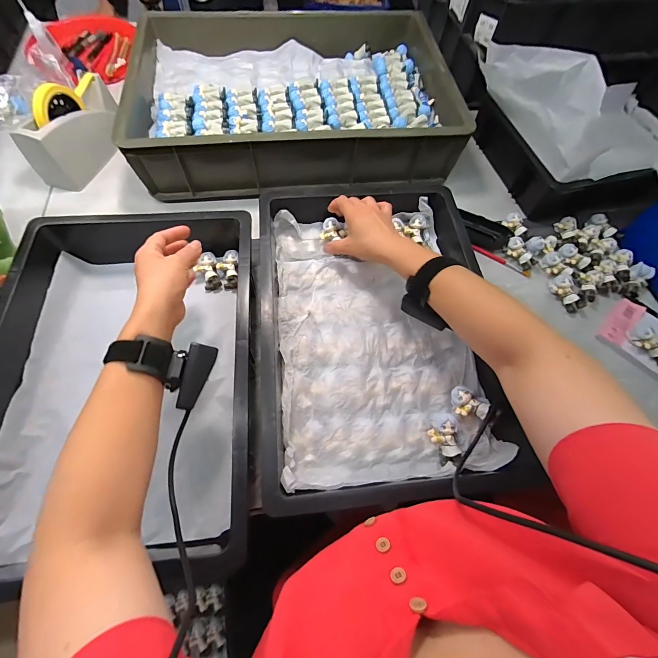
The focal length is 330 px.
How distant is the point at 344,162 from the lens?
567mm

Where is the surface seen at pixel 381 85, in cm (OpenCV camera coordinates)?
(10.1, -47.2, 63.2)

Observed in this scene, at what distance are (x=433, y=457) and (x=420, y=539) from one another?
15.5cm

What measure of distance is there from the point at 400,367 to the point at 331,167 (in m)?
0.373

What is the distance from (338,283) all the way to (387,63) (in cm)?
50.6

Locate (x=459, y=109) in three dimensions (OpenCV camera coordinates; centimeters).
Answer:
(22.1, -37.2, 55.3)

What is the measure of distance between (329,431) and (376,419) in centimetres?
6.4

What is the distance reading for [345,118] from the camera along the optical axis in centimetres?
60.0

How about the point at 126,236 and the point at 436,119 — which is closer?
the point at 126,236

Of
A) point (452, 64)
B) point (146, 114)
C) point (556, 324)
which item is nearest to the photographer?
point (556, 324)

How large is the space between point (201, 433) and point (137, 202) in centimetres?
43.5

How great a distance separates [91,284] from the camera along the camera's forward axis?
1.634 ft

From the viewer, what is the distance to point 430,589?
0.722 feet

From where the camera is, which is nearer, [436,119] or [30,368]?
[30,368]

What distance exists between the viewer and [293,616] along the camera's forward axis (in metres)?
0.216

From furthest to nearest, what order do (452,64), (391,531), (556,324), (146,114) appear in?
(452,64), (146,114), (556,324), (391,531)

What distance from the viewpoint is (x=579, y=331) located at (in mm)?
486

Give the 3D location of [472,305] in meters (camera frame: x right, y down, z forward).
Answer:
(0.149, -0.024, 0.339)

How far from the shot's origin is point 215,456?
39.9 centimetres

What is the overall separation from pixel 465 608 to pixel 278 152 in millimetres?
609

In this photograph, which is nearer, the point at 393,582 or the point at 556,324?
the point at 393,582

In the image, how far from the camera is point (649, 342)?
0.434 meters

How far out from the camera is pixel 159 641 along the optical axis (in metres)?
0.191
